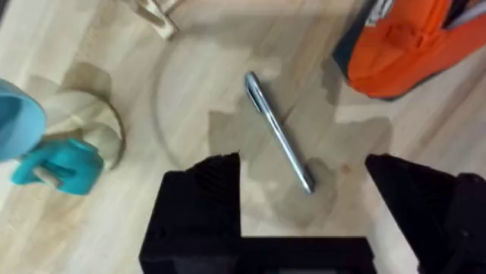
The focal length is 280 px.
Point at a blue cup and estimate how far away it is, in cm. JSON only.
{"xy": [23, 115], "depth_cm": 20.9}
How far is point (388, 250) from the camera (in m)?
0.304
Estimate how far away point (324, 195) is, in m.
0.300
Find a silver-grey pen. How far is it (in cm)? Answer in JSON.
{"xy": [252, 83], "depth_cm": 27.4}
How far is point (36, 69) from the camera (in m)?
0.306
